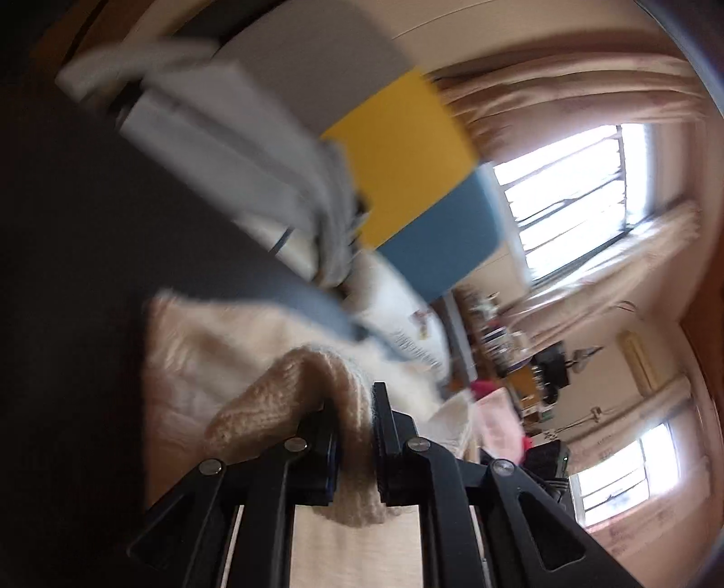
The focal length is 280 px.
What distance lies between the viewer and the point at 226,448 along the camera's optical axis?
89 millimetres

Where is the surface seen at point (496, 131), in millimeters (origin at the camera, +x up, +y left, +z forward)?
(592, -448, 662)

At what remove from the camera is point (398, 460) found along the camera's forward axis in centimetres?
7.7

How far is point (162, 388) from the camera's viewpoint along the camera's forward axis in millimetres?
114

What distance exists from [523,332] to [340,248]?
1405mm

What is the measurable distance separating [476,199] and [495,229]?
0.561 feet

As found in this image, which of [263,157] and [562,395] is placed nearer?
[263,157]

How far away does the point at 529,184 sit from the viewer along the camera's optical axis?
102.4 centimetres

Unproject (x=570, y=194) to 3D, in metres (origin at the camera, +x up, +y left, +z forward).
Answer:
(0.648, -1.125, 1.035)

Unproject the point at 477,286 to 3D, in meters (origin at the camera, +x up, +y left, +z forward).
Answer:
(0.174, -0.664, 1.413)

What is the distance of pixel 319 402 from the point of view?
0.10 metres

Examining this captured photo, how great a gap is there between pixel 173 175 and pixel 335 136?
517 millimetres

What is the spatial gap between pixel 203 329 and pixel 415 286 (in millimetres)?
880

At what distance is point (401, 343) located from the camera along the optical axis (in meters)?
0.70

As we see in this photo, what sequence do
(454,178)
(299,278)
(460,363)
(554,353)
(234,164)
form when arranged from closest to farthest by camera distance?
(299,278)
(234,164)
(454,178)
(460,363)
(554,353)

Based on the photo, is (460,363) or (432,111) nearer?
(432,111)

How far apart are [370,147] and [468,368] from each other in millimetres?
736

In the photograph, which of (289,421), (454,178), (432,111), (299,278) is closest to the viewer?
(289,421)

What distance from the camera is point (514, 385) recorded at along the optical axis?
193.3 cm

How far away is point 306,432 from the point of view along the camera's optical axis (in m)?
0.09

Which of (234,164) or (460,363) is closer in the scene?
(234,164)

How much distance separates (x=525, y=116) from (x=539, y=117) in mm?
54

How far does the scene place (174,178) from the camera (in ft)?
0.57
